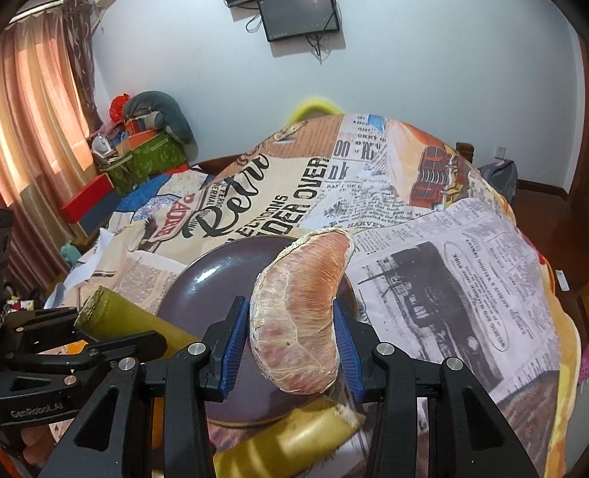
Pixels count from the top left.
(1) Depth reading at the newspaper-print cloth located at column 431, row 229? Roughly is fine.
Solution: 25 centimetres
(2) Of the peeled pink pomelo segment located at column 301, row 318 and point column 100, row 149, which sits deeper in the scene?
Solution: point column 100, row 149
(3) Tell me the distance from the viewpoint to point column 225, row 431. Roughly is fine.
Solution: 13 centimetres
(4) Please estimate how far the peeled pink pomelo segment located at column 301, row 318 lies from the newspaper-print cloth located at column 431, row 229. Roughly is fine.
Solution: 22 centimetres
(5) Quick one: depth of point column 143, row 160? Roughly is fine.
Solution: 123 centimetres
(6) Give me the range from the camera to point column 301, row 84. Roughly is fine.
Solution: 117 centimetres
